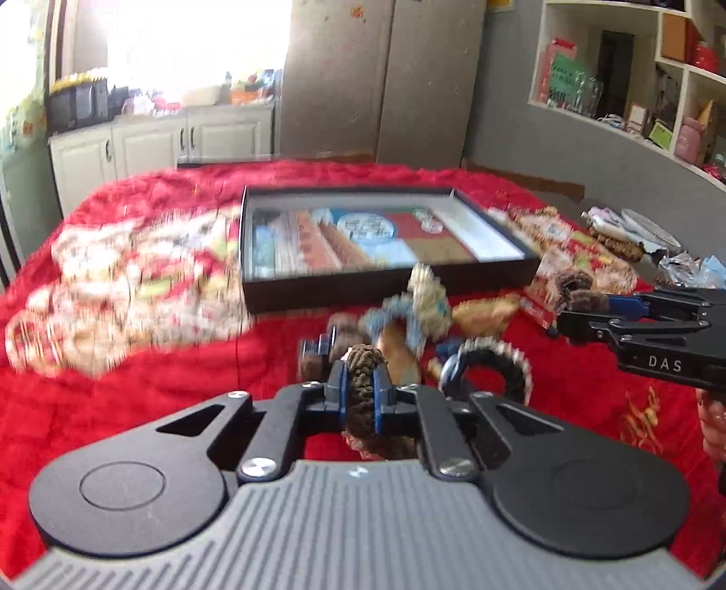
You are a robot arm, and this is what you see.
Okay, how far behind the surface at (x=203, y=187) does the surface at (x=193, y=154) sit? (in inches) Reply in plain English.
Along the viewing axis, the surface at (x=193, y=154) lies beyond the surface at (x=203, y=187) by 40 inches.
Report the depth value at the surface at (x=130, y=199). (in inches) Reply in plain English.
Measured from the camera, the surface at (x=130, y=199) is 18 inches away.
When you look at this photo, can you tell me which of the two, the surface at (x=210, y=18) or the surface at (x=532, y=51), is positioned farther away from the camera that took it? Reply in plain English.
Depth comparison of the surface at (x=210, y=18) and the surface at (x=532, y=51): the farther is the surface at (x=210, y=18).
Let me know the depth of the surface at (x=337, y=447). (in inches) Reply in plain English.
The camera sees the surface at (x=337, y=447) at a depth of 8 inches.
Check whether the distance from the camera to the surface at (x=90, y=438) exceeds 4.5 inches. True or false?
true
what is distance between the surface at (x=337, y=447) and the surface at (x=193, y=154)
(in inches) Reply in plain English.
The segment joining the surface at (x=337, y=447) and the surface at (x=193, y=154) has a length of 70 inches.
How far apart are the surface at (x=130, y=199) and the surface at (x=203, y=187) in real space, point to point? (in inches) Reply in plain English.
In the real scene, the surface at (x=130, y=199) and the surface at (x=203, y=187) are separated by 5 inches, point to point.
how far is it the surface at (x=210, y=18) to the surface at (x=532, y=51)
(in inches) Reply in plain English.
In the real scene, the surface at (x=210, y=18) and the surface at (x=532, y=51) are separated by 72 inches, point to point.
